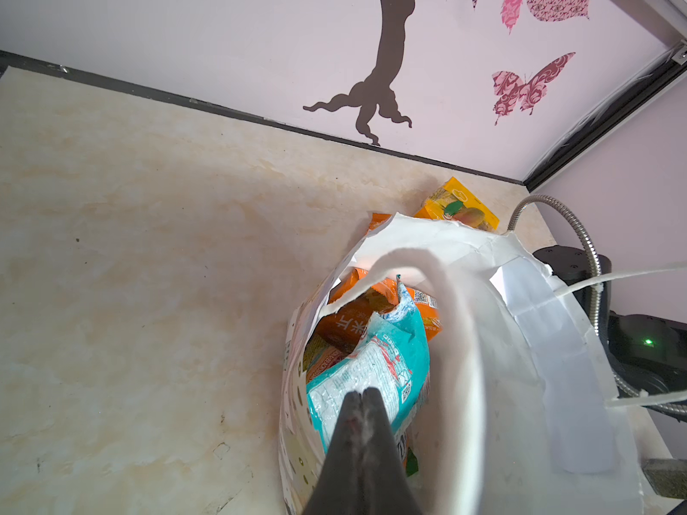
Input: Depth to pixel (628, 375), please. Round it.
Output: 26 centimetres
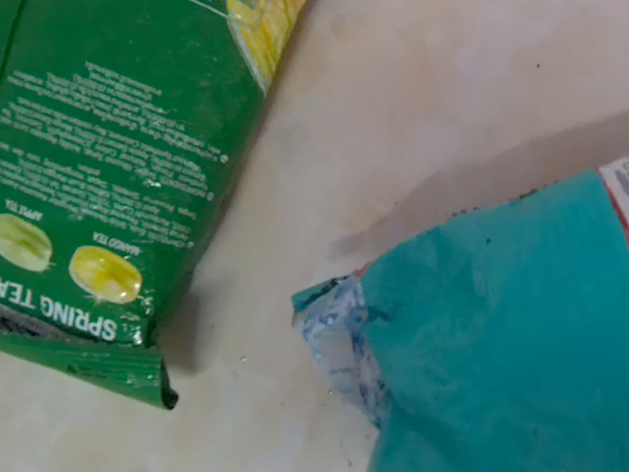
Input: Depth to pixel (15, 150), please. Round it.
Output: 18 centimetres
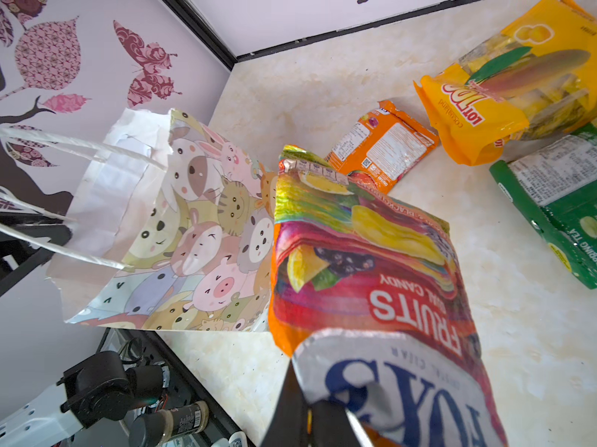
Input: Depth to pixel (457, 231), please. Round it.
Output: 30 centimetres
